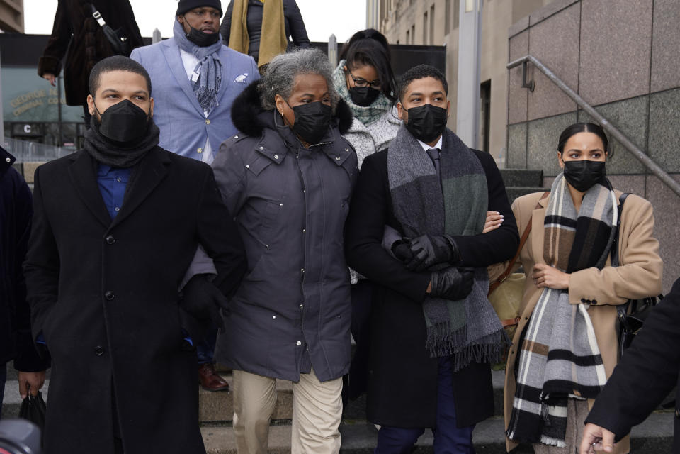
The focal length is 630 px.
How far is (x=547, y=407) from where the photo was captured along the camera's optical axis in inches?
117

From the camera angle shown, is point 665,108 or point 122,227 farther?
point 665,108

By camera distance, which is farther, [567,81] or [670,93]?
[567,81]

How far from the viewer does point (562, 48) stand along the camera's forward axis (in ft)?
21.7

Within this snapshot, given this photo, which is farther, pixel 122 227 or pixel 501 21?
pixel 501 21

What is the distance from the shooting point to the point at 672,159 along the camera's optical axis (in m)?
4.88

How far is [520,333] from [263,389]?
1.29m

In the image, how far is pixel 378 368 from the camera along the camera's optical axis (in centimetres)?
292

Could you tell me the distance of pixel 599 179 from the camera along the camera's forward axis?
10.1 feet

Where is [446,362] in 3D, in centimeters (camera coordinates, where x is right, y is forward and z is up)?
(49, 289, -63)

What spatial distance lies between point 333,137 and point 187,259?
3.09 feet

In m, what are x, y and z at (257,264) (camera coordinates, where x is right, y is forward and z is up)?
(-0.37, 2.78, -0.17)

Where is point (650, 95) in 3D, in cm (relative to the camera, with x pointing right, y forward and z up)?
(255, 513, 108)

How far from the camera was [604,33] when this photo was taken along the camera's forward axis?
5812mm

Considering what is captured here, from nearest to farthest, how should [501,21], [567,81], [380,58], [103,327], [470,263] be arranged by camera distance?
[103,327] → [470,263] → [380,58] → [567,81] → [501,21]

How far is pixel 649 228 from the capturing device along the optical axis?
2.90 m

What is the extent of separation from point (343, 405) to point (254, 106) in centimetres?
159

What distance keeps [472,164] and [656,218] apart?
9.43 ft

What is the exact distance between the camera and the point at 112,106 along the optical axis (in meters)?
2.30

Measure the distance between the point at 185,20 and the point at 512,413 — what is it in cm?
272

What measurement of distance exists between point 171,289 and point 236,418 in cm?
93

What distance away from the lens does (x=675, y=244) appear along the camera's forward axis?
4.80 meters

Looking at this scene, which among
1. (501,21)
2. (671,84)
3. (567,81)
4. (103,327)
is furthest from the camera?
(501,21)
